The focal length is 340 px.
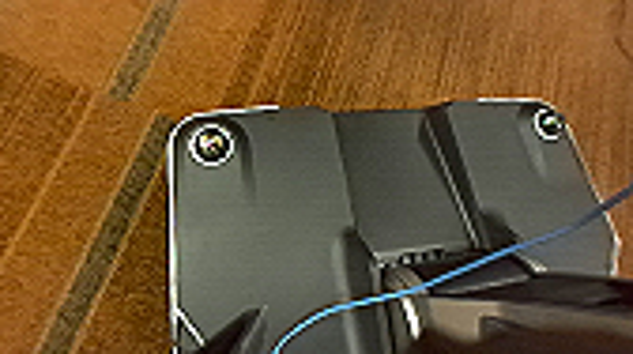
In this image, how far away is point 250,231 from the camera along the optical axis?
418 mm

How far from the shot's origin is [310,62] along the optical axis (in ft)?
2.709

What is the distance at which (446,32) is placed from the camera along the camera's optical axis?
0.903 m

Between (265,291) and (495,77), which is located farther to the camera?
(495,77)

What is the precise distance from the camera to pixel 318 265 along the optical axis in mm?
414

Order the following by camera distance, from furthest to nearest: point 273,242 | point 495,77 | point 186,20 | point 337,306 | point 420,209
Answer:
point 495,77 → point 186,20 → point 420,209 → point 273,242 → point 337,306

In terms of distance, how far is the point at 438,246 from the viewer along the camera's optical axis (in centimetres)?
48.1

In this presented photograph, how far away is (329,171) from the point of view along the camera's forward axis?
1.511 feet

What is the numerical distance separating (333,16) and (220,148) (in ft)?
1.939

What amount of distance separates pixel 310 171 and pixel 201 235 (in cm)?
15.9

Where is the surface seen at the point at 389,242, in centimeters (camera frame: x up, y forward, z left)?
(-9.0, 46.6, -10.0)

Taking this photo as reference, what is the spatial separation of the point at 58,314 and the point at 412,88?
0.897 m

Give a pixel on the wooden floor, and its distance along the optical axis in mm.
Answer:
(84,114), 688 mm

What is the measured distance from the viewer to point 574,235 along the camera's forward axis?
1.671 ft

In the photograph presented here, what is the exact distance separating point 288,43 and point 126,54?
0.356 metres

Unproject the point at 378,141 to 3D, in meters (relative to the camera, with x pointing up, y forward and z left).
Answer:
(0.056, 0.535, -0.098)

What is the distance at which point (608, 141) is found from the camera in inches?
39.28
